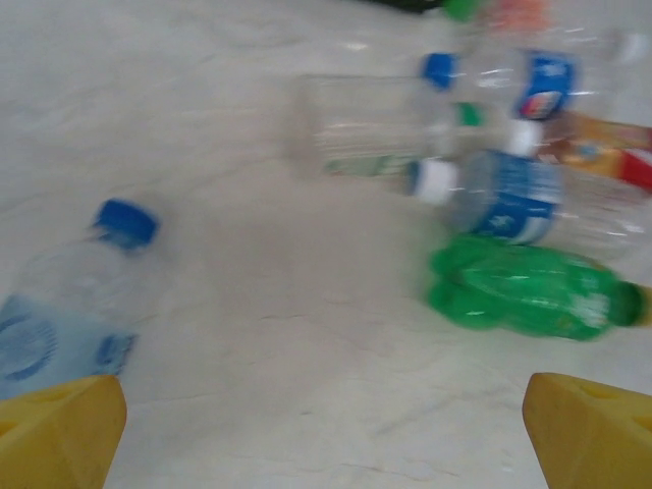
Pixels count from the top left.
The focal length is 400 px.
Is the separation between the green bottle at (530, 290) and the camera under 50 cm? yes
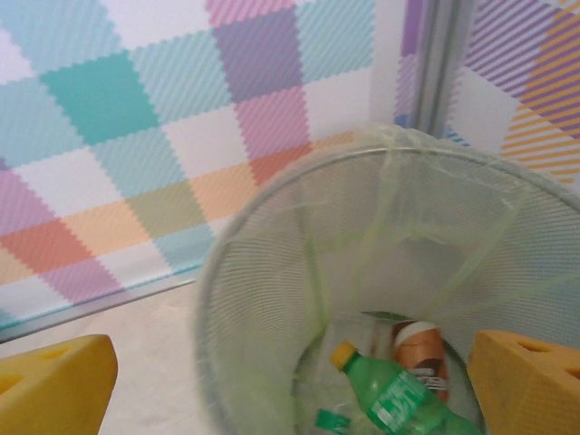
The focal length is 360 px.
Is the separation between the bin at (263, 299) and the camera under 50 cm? yes
